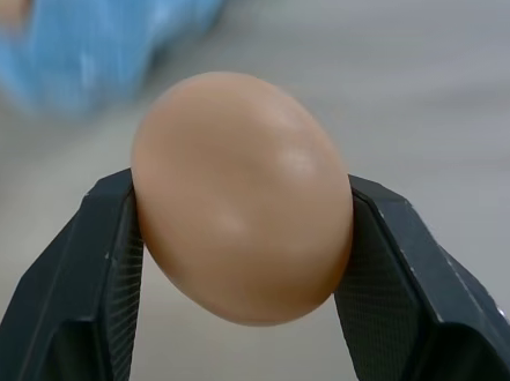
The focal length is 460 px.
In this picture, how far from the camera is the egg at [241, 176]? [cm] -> about 7.7 cm
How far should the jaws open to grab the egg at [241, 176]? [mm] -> about 38 mm
